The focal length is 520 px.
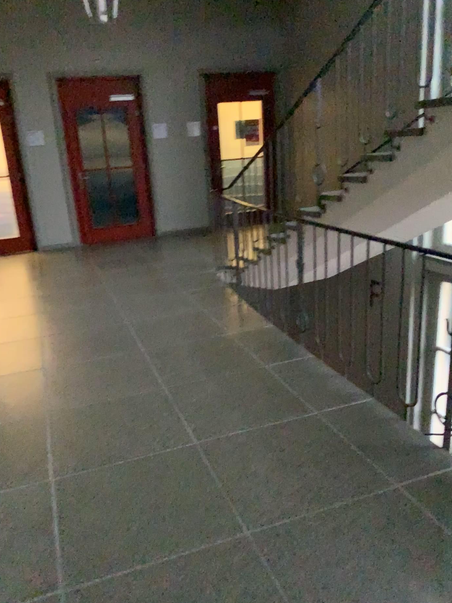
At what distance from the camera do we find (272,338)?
3855 mm

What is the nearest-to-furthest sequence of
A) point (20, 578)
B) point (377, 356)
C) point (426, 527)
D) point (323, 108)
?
point (20, 578) < point (426, 527) < point (377, 356) < point (323, 108)

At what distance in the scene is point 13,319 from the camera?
4626mm

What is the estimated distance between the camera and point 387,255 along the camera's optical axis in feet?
8.67

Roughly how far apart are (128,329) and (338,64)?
104 inches

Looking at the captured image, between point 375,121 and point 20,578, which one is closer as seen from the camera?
point 20,578

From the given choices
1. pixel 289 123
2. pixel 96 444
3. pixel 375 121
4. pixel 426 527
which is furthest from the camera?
pixel 289 123

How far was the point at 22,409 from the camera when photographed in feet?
9.97

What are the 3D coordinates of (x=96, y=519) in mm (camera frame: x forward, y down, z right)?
(2099, 882, -524)

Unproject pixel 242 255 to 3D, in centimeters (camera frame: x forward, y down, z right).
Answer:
(440, -39, 14)

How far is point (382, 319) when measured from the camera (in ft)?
9.10

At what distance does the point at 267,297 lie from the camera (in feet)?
13.3

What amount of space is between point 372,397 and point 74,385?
1823 millimetres

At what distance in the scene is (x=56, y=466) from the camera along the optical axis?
8.09 feet

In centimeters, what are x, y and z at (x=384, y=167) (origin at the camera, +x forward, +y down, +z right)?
(365, -94, 112)

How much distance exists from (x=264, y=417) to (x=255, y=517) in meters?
0.79

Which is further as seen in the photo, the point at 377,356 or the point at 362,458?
the point at 377,356

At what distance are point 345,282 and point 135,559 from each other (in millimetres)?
1905

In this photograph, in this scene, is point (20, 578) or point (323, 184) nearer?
point (20, 578)

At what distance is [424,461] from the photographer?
2.36 meters

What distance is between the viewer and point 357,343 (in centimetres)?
300

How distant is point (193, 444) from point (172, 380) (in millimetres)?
760

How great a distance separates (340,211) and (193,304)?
5.04 feet
